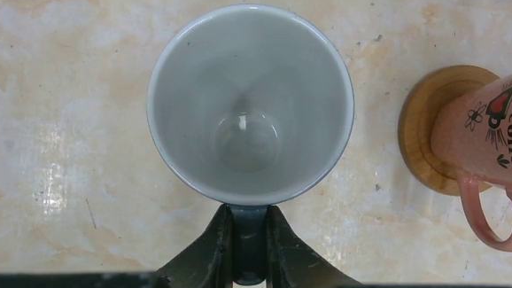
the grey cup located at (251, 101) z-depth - 0.15 meters
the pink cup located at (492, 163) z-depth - 0.17 meters
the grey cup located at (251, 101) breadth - 0.07 meters
